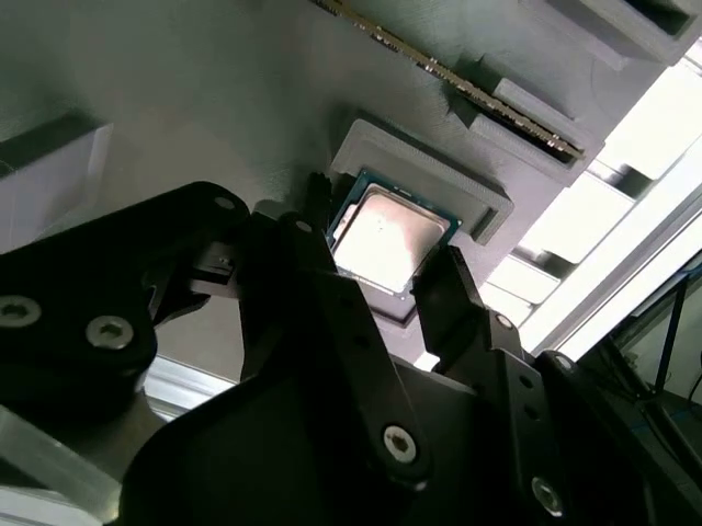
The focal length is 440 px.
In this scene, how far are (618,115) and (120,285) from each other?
14.3cm

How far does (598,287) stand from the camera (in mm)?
175

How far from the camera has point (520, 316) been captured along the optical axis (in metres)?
0.183

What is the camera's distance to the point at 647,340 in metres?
1.101

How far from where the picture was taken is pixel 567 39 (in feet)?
0.396

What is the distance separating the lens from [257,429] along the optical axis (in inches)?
2.52

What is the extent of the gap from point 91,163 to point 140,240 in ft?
0.250

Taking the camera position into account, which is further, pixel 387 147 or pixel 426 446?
pixel 387 147

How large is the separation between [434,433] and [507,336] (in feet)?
0.151

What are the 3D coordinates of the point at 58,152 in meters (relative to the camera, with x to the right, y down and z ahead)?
(-0.081, -0.030, 0.119)

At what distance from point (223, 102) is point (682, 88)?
5.63 inches

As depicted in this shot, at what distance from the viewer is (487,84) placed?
0.118 meters

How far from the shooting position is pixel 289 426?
6.7 centimetres

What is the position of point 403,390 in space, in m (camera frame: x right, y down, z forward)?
(0.009, 0.022, 0.074)

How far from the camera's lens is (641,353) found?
1125 mm

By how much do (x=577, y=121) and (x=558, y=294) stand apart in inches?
2.91

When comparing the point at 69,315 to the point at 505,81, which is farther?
the point at 505,81

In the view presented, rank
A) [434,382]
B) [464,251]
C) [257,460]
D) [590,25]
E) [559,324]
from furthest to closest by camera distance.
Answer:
[559,324] → [464,251] → [590,25] → [434,382] → [257,460]

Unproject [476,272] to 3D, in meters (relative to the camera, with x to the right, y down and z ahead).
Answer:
(0.048, 0.004, 0.163)

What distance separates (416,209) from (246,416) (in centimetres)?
8.9

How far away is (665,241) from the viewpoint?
0.533 feet

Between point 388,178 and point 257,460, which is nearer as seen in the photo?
point 257,460

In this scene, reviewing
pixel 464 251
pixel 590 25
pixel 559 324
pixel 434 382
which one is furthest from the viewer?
pixel 559 324
